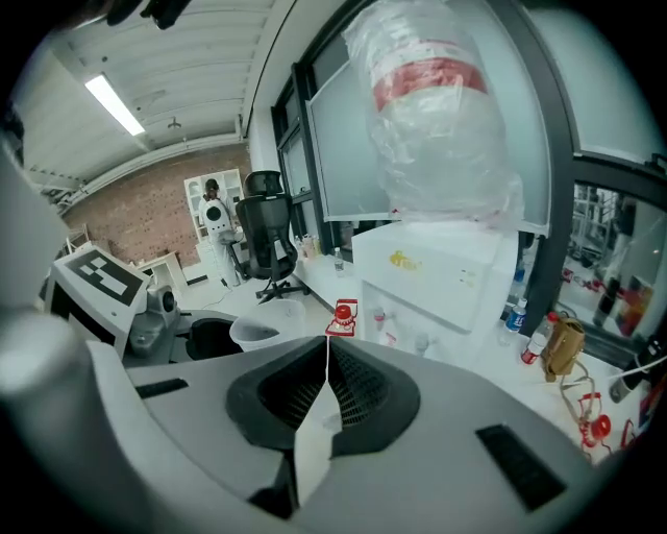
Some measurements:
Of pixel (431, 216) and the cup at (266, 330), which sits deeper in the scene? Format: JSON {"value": "pixel (431, 216)"}
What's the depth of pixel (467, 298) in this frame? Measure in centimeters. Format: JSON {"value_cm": 16.3}
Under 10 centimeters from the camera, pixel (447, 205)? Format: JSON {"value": false}
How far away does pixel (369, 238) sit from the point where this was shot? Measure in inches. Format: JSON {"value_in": 11.9}
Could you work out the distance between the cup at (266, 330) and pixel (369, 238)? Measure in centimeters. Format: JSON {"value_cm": 24.0}
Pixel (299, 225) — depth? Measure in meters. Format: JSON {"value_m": 2.296}
